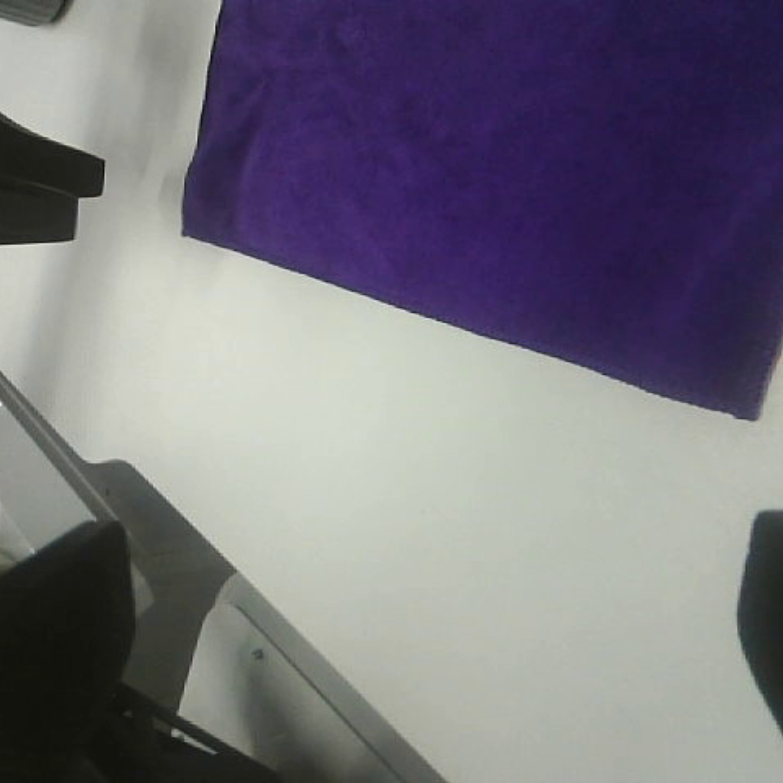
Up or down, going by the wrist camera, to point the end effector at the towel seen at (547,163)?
up

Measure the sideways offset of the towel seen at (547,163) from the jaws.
4.1 centimeters to the right

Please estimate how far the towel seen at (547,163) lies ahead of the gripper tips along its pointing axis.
17.2 centimeters

